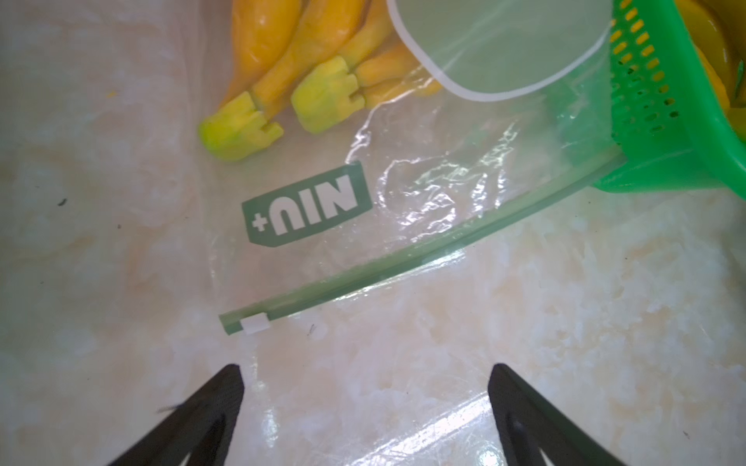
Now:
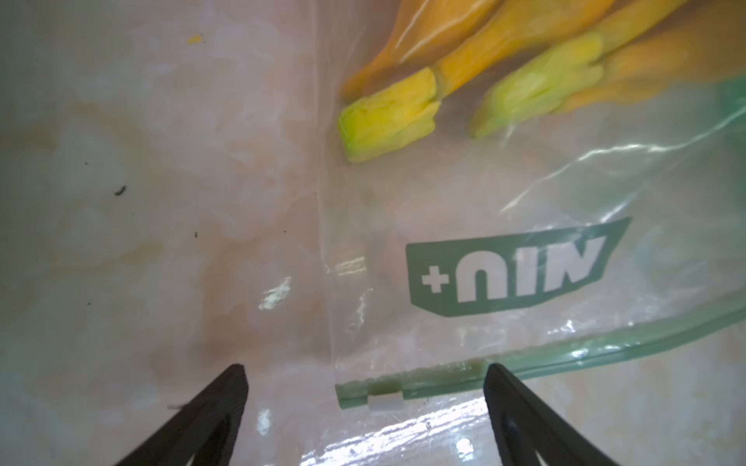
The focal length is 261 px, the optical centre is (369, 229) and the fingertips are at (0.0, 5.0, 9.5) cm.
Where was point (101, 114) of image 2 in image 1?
[47, 152]
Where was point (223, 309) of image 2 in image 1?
[142, 277]
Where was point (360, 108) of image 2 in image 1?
[207, 122]
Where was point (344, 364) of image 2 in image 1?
[223, 300]
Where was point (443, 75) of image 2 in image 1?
[255, 93]
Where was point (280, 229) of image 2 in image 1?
[183, 216]
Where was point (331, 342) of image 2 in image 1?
[213, 286]
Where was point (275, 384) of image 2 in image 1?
[186, 329]
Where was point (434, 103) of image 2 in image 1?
[256, 112]
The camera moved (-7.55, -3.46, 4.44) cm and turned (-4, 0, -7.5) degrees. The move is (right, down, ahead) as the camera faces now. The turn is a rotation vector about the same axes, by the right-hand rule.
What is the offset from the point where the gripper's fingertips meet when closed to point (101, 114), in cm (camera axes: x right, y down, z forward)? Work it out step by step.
In image 1: (47, 152)
Lens distortion: small
Corrected for the turn = (47, 152) rotated by (4, 0, 7.5) degrees = (52, 89)
Disparity in x = 52 − 101 = -49 px
Pixels from centre = 52 − 369 = -317 px
Depth = (focal length × move right − pixels from centre × move ahead) / disparity = (261 × (-7.55) − (-317) × 4.44) / (-49) = (-1970.55 − (-1407.48)) / (-49) = -563.07 / (-49) = 11.5 cm
Right of the camera ≈ -11.9 cm
Down from the camera ≈ -4.7 cm
Offset = (right, down, depth) − fingertips = (-11.9, -4.7, 11.5) − (0.0, 5.0, 9.5) = (-11.9, -9.7, 2.0) cm
Between the fingers? no
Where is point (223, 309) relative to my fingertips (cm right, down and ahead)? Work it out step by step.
In image 1: (142, 277)
Lens distortion: small
Corrected for the turn = (142, 277) rotated by (4, 0, 7.5) degrees = (140, 229)
Disparity in x = 140 − 223 = -83 px
Pixels from centre = 140 − 369 = -229 px
Depth = (focal length × move right − pixels from centre × move ahead) / disparity = (261 × (-7.55) − (-229) × 4.44) / (-83) = (-1970.55 − (-1016.76)) / (-83) = -953.79 / (-83) = 11.5 cm
Right of the camera ≈ -6.5 cm
Down from the camera ≈ 3.3 cm
Offset = (right, down, depth) − fingertips = (-6.5, 3.3, 11.5) − (0.0, 5.0, 9.5) = (-6.5, -1.7, 2.0) cm
Between the fingers? no
